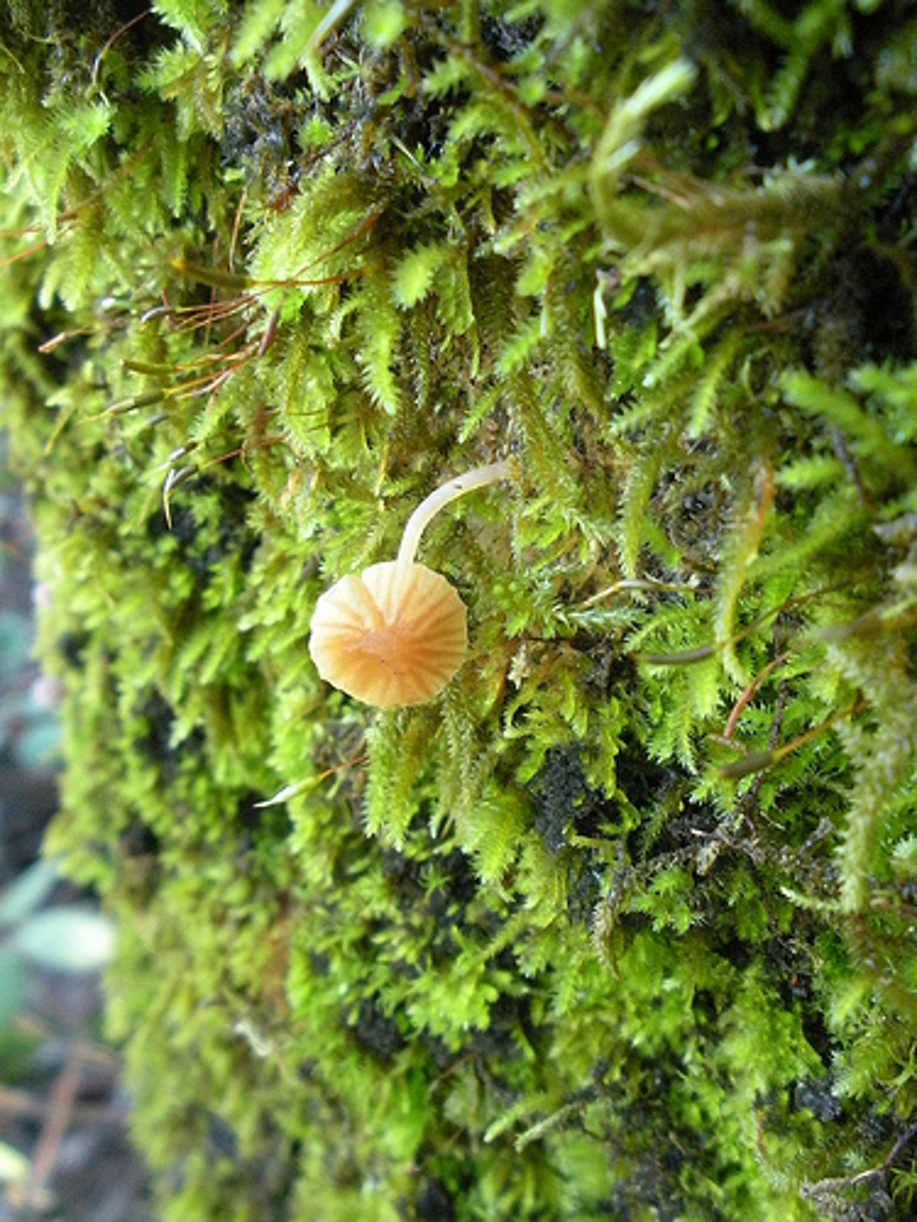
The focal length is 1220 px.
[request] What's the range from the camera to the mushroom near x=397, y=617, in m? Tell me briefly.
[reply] Roughly 0.059 m.
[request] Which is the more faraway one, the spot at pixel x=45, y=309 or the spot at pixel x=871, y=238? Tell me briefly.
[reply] It would be the spot at pixel x=45, y=309.
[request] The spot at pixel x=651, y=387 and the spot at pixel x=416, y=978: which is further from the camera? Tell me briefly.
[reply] The spot at pixel x=416, y=978 lies farther out.
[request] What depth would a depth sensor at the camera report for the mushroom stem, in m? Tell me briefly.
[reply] Around 0.062 m.
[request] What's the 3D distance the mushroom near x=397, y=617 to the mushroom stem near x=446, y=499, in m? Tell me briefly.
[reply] I get 0.007 m.
